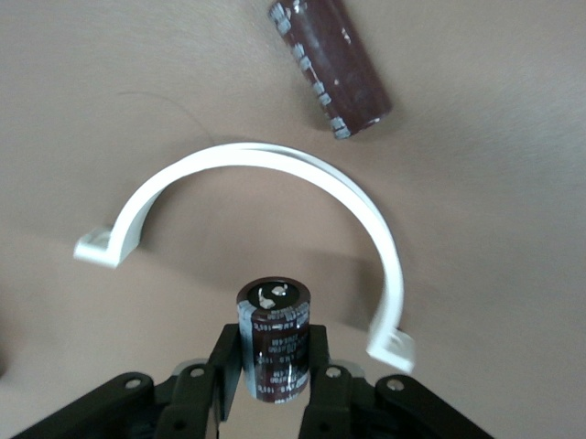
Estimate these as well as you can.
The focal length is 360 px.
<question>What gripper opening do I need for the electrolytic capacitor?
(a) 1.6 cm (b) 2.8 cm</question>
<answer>b</answer>
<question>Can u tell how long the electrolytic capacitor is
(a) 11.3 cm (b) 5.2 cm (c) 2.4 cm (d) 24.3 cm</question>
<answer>b</answer>
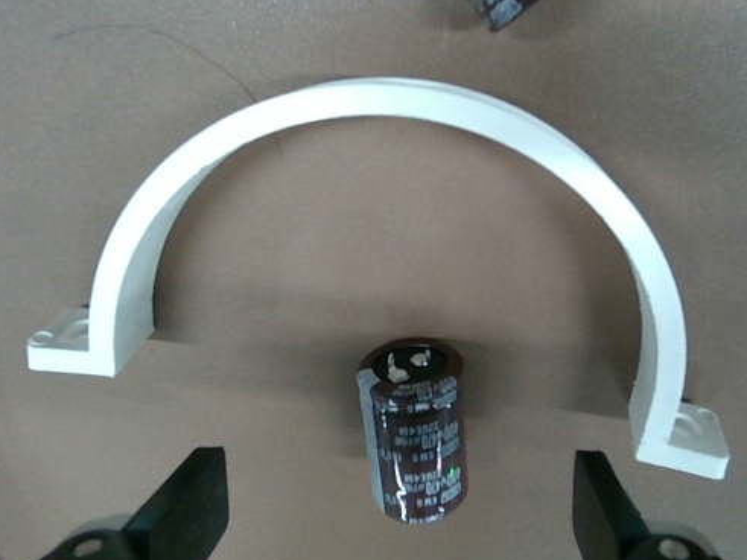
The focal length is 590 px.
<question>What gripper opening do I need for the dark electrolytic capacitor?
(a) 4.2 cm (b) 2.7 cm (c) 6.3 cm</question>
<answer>b</answer>
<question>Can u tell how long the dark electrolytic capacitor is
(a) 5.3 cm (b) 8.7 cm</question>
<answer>a</answer>
